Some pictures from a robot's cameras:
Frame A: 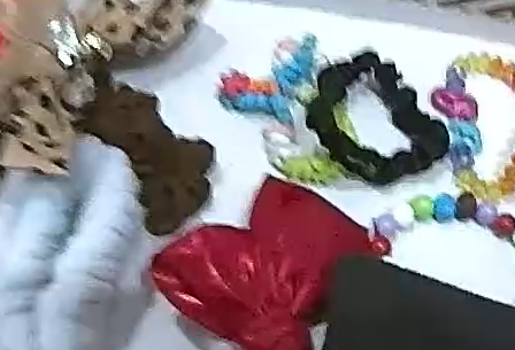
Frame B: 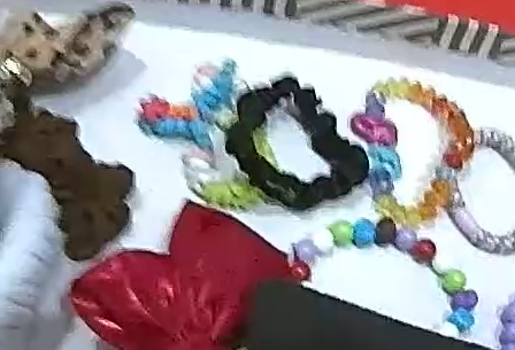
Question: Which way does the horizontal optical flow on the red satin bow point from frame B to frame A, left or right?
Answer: Right.

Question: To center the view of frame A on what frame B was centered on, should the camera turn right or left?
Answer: Right.

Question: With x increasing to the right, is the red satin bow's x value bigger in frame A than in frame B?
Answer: Yes.

